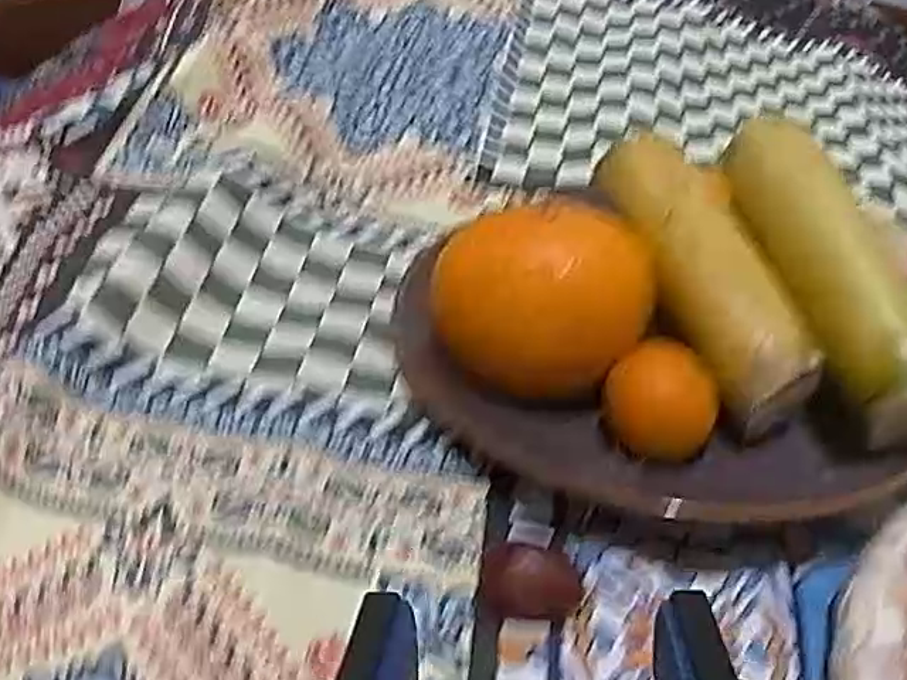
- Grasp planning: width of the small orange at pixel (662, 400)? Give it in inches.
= 1.4
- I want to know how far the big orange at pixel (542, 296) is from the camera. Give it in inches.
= 9.5
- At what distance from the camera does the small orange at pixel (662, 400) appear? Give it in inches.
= 9.4
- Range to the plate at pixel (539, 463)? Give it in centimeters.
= 23.1
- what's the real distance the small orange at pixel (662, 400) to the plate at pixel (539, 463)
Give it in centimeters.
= 3.8
